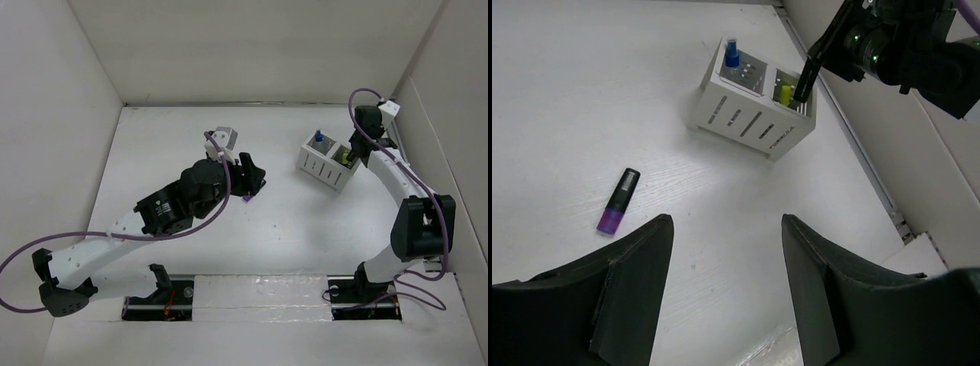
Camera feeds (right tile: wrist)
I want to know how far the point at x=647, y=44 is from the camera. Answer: Around 0.572 m
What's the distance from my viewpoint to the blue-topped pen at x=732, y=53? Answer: Around 0.472 m
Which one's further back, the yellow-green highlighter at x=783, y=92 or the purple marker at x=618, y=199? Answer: The yellow-green highlighter
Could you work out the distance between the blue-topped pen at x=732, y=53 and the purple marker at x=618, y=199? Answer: Around 0.286 m
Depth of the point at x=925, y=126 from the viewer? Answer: Around 0.632 m
